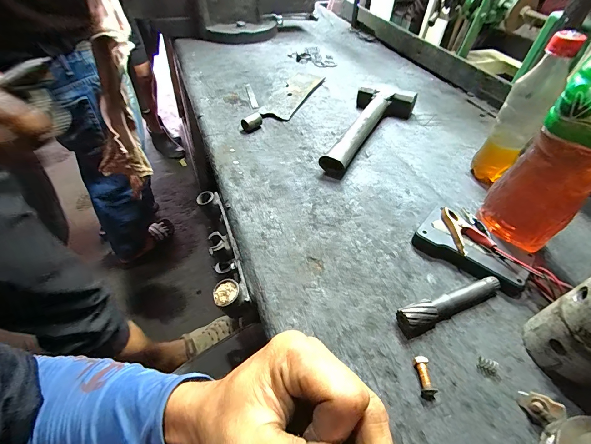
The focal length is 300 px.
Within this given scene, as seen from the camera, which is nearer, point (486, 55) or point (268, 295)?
point (268, 295)

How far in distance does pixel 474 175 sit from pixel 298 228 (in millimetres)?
296

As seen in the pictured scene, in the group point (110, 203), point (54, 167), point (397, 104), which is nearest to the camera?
point (397, 104)

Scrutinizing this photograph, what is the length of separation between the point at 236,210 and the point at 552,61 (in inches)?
16.26

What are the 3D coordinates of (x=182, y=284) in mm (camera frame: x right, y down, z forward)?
(-490, 271, 1288)

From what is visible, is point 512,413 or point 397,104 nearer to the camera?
point 512,413

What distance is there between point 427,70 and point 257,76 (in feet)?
1.438

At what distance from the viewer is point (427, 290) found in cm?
32.0

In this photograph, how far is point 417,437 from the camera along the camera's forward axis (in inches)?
9.15

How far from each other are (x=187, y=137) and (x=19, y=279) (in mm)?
1656

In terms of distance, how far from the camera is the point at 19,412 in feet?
0.752

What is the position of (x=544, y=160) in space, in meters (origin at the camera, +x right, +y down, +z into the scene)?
(0.250, -0.061, 0.298)

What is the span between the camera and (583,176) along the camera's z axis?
0.282m

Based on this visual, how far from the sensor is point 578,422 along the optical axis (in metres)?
0.221

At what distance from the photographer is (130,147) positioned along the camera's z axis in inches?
28.08

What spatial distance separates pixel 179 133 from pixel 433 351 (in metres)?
2.179

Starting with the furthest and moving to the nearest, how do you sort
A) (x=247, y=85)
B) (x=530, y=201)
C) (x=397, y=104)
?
(x=247, y=85) > (x=397, y=104) > (x=530, y=201)

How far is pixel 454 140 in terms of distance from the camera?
530mm

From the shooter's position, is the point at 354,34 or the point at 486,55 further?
the point at 486,55

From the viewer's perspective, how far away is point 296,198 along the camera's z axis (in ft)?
1.379

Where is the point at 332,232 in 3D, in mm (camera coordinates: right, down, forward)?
(47, 14, 376)

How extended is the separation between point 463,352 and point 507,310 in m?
0.075

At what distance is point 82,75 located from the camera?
0.738 m
